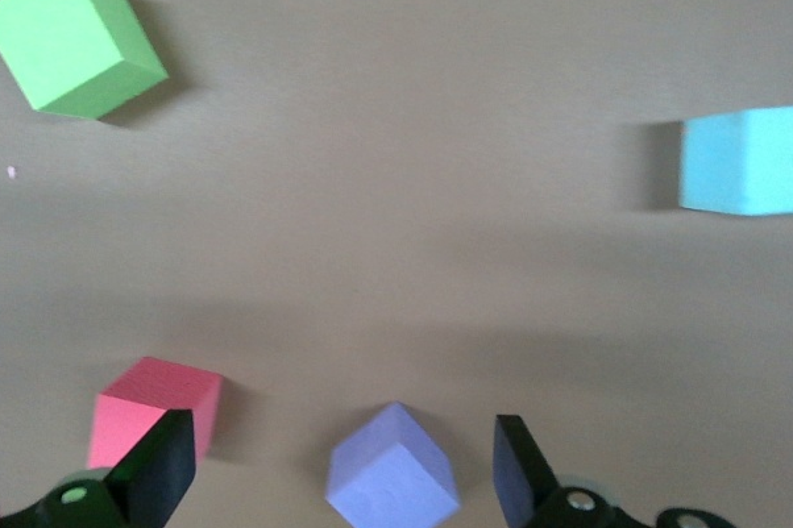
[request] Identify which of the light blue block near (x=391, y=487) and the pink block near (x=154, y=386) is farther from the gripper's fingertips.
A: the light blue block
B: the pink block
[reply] B
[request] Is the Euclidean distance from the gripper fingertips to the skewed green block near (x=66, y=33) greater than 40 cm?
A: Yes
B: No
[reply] B
